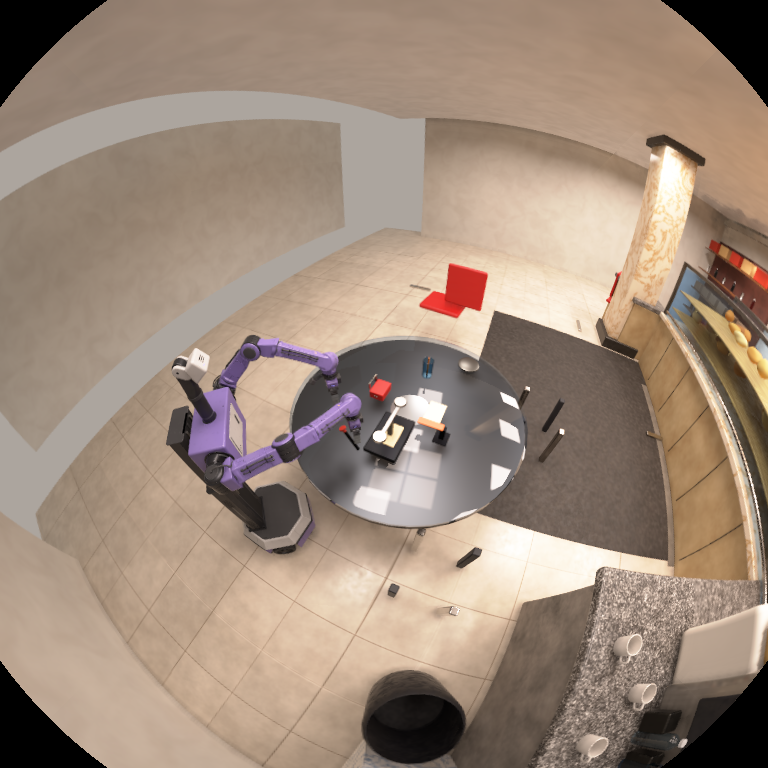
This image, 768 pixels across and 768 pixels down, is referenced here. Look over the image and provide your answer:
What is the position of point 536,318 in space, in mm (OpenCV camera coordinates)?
(2363, -1015, 3911)

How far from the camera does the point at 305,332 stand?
3573 mm

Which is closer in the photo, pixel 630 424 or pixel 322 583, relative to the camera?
pixel 322 583

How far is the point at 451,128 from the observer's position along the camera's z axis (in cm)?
463.0

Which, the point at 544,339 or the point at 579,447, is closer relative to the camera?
the point at 579,447

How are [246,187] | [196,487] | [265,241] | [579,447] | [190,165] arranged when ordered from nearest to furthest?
[196,487], [579,447], [190,165], [246,187], [265,241]

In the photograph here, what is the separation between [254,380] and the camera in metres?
2.929

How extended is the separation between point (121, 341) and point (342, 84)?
506.1cm

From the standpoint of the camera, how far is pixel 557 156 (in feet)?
13.204

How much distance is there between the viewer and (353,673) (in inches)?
42.72

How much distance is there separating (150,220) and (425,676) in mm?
6095

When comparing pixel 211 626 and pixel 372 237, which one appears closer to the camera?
pixel 211 626

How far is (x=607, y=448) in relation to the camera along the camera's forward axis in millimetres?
2201

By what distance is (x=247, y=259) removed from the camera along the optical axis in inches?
204.43

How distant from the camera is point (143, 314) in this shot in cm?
346.5

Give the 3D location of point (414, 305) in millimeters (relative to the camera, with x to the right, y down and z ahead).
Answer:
(447, -1150, 4058)

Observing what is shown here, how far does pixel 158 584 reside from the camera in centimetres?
131.0

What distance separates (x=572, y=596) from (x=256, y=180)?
23.817 feet

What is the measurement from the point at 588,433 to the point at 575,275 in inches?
208.43

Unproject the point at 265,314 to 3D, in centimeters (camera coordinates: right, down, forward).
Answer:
(-178.7, -104.8, 396.4)

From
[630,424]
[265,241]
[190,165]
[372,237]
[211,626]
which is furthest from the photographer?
[372,237]

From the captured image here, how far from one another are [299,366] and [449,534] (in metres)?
2.291

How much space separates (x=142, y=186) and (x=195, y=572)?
16.762ft
